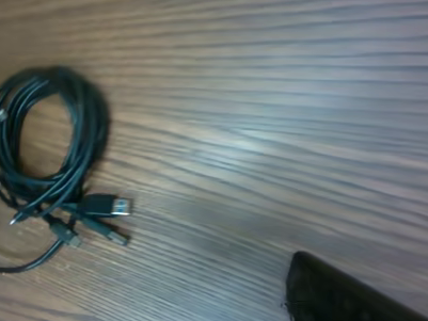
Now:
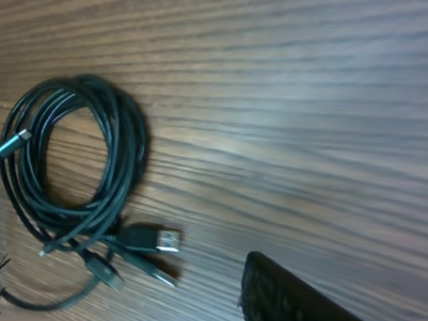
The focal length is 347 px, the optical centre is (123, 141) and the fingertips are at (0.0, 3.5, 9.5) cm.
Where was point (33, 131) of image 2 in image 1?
[9, 114]
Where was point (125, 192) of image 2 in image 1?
[85, 166]
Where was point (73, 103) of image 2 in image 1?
[45, 90]
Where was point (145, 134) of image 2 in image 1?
[106, 118]
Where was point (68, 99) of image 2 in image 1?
[41, 87]
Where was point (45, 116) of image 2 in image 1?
[20, 101]
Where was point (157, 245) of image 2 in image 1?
[112, 211]
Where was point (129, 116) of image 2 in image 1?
[93, 102]
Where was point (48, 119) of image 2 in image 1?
[23, 104]
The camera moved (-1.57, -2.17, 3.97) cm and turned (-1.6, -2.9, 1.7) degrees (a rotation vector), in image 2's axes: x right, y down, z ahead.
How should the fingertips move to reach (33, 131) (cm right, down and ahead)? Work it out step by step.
In image 1: (9, 114)
Lens distortion: small
Without the rotation = (9, 114) rotated by (1.6, 2.9, -1.7) degrees = (27, 108)
Shift in y = 108 - 131 = -23 px
Pixels from centre = 108 - 141 = -33 px
Depth = (focal length * move down - pixels from centre * move ahead) / shift = (347 * (-2.17) - (-33) * 3.97) / (-23) = (-752.99 - (-131.01)) / (-23) = -621.98 / (-23) = 27.0 cm
Right of the camera = (x - centre x) * depth / focal length = (33 - 123) * 27.0 / 347 = -7.0 cm
Down from the camera = (y - centre y) * depth / focal length = (131 - 141) * 27.0 / 347 = -0.8 cm
From the fingertips = (right, down, depth) - fingertips = (-7.0, -0.8, 27.0) - (0.0, 3.5, 9.5) = (-7.0, -4.3, 17.5) cm
Between the fingers? no
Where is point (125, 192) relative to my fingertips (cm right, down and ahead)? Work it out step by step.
In image 1: (85, 166)
Lens distortion: small
Without the rotation = (85, 166) rotated by (1.6, 2.9, -1.7) degrees = (103, 157)
Shift in y = 157 - 192 = -35 px
Pixels from centre = 157 - 141 = 16 px
Depth = (focal length * move down - pixels from centre * move ahead) / shift = (347 * (-2.17) - 16 * 3.97) / (-35) = (-752.99 - 63.52) / (-35) = -816.51 / (-35) = 23.3 cm
Right of the camera = (x - centre x) * depth / focal length = (125 - 123) * 23.3 / 347 = 0.1 cm
Down from the camera = (y - centre y) * depth / focal length = (192 - 141) * 23.3 / 347 = 3.4 cm
From the fingertips = (right, down, depth) - fingertips = (0.1, 3.4, 23.3) - (0.0, 3.5, 9.5) = (0.1, -0.1, 13.8) cm
Between the fingers? no
